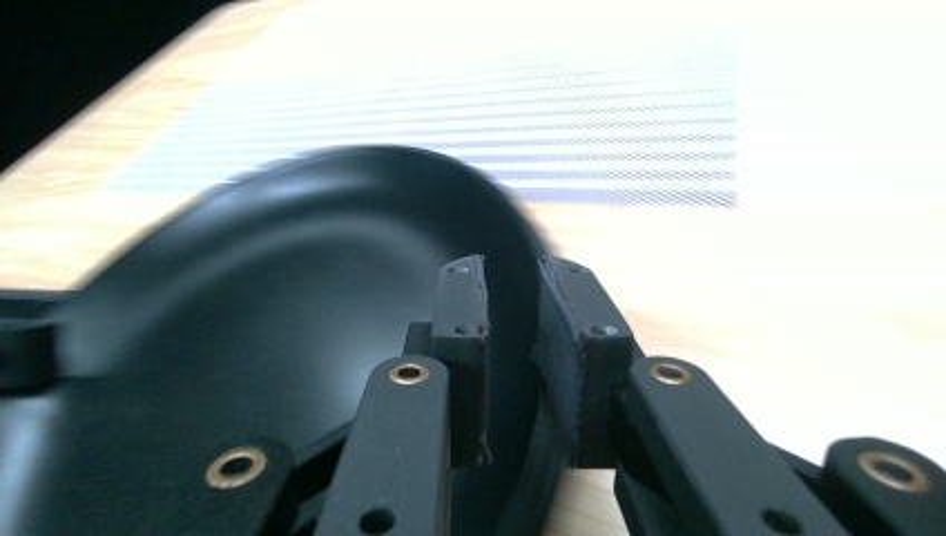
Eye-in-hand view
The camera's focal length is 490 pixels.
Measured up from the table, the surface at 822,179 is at zero inches.
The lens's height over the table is six inches.
